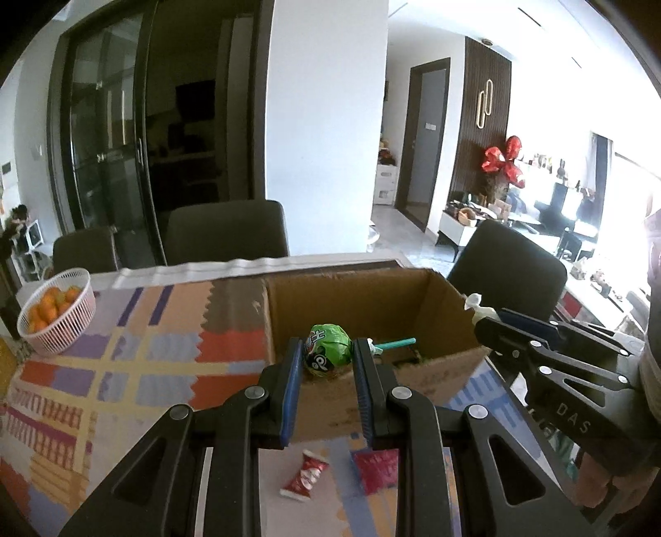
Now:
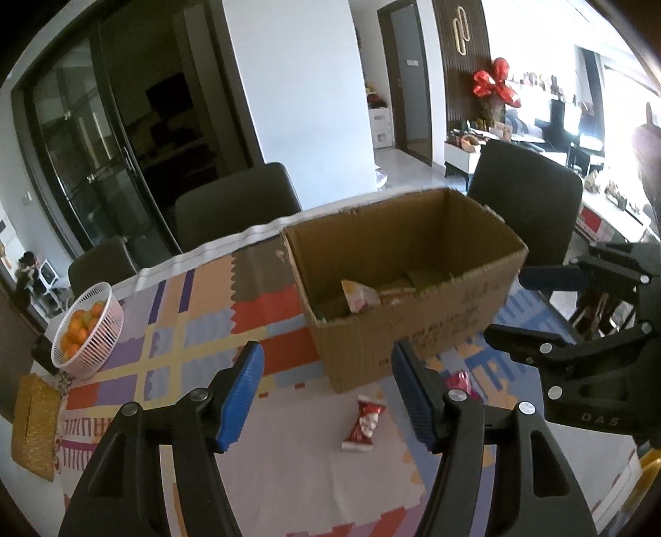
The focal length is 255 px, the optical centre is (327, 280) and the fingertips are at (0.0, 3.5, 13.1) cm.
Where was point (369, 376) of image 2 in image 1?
[317, 433]
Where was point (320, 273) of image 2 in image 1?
[290, 324]
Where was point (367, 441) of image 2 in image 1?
[305, 493]
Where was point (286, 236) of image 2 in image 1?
[266, 286]
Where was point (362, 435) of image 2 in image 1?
[301, 486]
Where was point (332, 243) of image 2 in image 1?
[308, 301]
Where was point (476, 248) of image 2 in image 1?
[445, 331]
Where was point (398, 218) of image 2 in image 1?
[377, 290]
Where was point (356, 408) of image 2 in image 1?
[300, 460]
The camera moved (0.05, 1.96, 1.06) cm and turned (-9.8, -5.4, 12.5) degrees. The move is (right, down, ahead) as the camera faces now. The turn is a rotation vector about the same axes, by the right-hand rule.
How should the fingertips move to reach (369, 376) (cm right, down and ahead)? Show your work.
Same point in image 1: (317, 433)
Lens distortion: too large to triangulate
Depth by eye ≈ 26.9 cm
Right of the camera ≈ 4.7 cm
Down from the camera ≈ 10.7 cm
Offset = (right, down, depth) - fingertips = (4.7, 10.7, 26.9) - (0.0, 3.5, 13.1) = (4.7, 7.2, 13.8) cm
Between the fingers? no
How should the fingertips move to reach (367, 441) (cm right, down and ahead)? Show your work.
Same point in image 1: (305, 493)
Lens distortion: too large to triangulate
Depth by eye ≈ 22.8 cm
Right of the camera ≈ 4.2 cm
Down from the camera ≈ 17.0 cm
Offset = (right, down, depth) - fingertips = (4.2, 17.0, 22.8) - (0.0, 3.5, 13.1) = (4.2, 13.5, 9.7) cm
Between the fingers? no
